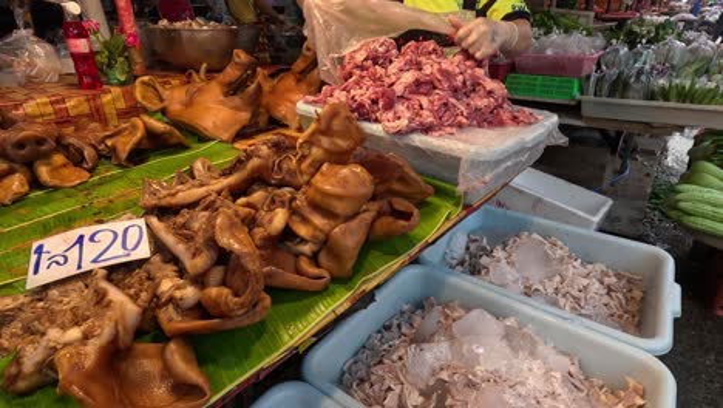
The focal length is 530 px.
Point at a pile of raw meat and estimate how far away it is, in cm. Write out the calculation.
Pixel: (420, 88)
Opposite edges: (309, 98), (538, 119)
Size in pixels = sqrt((538 - 309)^2 + (119 - 98)^2) = 230 px
Real size: about 51.9 cm
Depth = focal length * real size / size in pixels = 530 * 51.9 / 230 = 119.6 cm
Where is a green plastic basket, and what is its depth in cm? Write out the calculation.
Pixel: (543, 87)
Opposite edges: (505, 84), (578, 88)
Size in pixels = sqrt((578 - 505)^2 + (88 - 84)^2) = 73 px
Real size: about 30.7 cm
Depth = focal length * real size / size in pixels = 530 * 30.7 / 73 = 222.9 cm
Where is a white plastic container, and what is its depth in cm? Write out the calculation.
Pixel: (589, 252)
Opposite edges: (456, 227), (678, 305)
Size in pixels = sqrt((678 - 456)^2 + (305 - 227)^2) = 235 px
Real size: about 60.7 cm
Depth = focal length * real size / size in pixels = 530 * 60.7 / 235 = 136.9 cm
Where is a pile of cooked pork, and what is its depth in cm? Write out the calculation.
Pixel: (553, 277)
Opposite edges: (450, 243), (641, 306)
Size in pixels = sqrt((641 - 450)^2 + (306 - 243)^2) = 201 px
Real size: about 51.1 cm
Depth = focal length * real size / size in pixels = 530 * 51.1 / 201 = 134.7 cm
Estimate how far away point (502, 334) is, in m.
1.139
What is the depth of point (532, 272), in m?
1.368
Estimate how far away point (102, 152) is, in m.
1.287
